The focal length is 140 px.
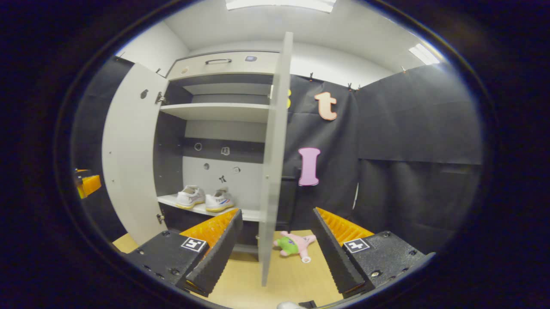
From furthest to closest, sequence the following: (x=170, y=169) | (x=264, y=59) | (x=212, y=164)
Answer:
(x=212, y=164) > (x=170, y=169) > (x=264, y=59)

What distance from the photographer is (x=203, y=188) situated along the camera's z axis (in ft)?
2.251

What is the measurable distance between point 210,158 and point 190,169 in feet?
0.507

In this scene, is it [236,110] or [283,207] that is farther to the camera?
[283,207]

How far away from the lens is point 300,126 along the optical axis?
998mm

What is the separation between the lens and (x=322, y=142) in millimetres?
995

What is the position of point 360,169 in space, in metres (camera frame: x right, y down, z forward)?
(0.699, 0.109, 0.980)

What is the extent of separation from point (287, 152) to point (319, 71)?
3.049 ft

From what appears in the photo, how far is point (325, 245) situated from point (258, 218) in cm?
42.6

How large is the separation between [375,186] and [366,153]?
0.989 ft

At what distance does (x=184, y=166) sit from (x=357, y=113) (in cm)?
138.0

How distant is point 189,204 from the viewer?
1.355 ft

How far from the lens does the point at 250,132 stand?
69.3cm

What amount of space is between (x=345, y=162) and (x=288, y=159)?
462mm

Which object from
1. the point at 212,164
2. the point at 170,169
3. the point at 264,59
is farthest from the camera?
the point at 212,164

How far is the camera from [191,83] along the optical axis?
0.444m

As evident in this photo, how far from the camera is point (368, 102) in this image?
2.811ft

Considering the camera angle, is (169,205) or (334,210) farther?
(334,210)

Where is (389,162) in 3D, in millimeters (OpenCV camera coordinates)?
(771, 33, 695)

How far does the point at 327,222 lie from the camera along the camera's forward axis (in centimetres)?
11.0

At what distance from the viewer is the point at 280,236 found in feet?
2.641

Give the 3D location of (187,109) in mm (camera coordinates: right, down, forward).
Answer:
(-356, -220, 436)

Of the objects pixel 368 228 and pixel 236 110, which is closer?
pixel 236 110
